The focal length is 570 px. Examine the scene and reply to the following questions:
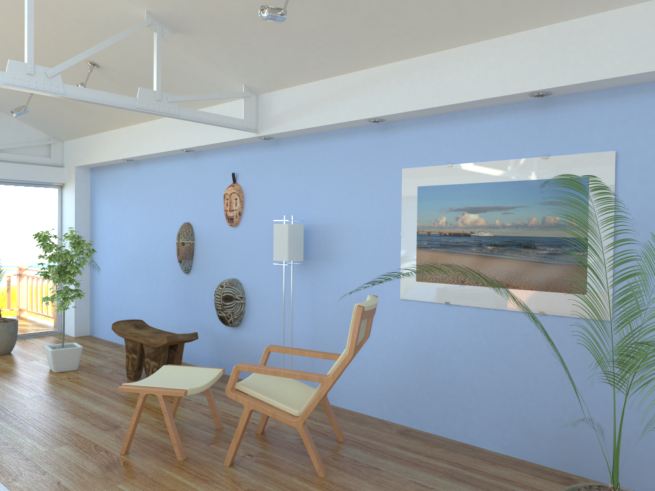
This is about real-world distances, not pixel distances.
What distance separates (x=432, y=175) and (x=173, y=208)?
3.25m

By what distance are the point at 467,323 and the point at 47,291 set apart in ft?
19.5

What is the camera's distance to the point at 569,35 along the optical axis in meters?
3.08

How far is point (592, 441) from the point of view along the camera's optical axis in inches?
126

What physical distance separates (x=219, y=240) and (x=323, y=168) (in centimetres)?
152

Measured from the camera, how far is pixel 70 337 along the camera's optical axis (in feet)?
24.0

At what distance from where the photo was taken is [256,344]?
17.0 ft

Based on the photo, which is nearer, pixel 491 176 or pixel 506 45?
pixel 506 45

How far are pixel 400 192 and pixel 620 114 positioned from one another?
1499mm

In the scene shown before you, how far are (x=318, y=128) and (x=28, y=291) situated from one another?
498 cm

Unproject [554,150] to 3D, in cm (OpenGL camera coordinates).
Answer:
(134, 56, -334)

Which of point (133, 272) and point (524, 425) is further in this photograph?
point (133, 272)

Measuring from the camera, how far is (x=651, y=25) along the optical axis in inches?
111

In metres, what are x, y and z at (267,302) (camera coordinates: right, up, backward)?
(-0.54, -0.51, -5.08)

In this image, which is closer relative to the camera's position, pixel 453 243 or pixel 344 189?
pixel 453 243

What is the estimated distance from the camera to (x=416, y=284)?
3.99m

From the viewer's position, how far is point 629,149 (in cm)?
307

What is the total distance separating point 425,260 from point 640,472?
1.75 metres

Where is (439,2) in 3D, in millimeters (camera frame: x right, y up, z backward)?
(635, 1377, -3209)

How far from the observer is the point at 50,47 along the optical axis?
501 cm

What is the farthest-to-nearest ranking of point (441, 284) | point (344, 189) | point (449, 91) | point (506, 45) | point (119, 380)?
point (119, 380)
point (344, 189)
point (441, 284)
point (449, 91)
point (506, 45)

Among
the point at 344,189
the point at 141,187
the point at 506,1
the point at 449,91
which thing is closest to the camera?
the point at 506,1

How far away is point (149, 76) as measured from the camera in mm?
5034
